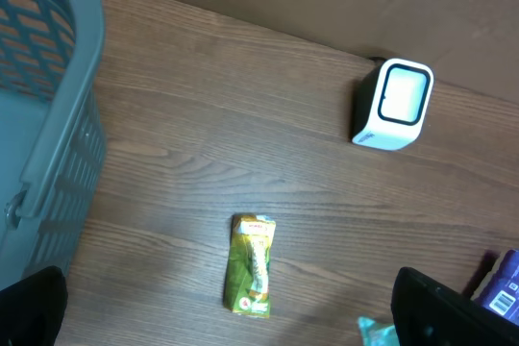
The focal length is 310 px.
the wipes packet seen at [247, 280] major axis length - 5 inches
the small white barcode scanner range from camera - 18 inches
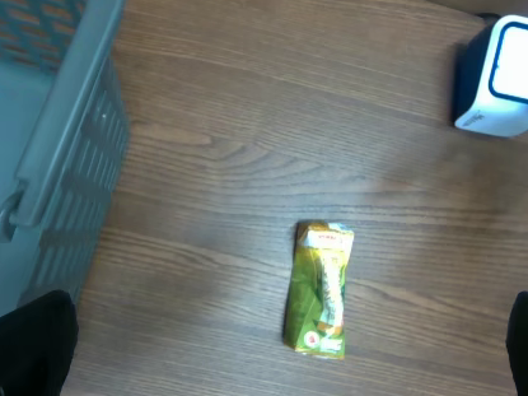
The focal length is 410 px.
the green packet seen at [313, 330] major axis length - 5 inches
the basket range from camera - 17 inches
